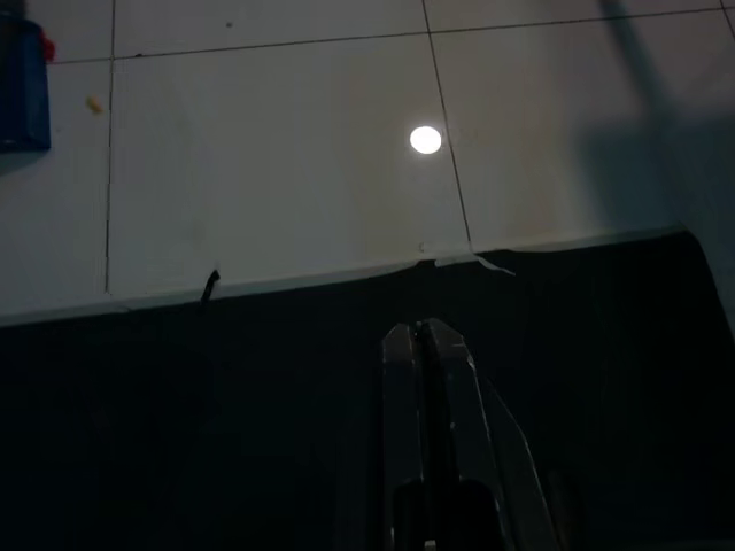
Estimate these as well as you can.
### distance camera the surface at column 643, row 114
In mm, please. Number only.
832

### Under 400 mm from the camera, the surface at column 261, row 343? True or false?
False

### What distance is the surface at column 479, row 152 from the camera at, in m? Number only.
0.780

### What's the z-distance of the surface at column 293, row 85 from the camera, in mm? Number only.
790

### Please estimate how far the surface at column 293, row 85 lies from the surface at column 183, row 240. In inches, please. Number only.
12.6

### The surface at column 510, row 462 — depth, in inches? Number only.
2.7

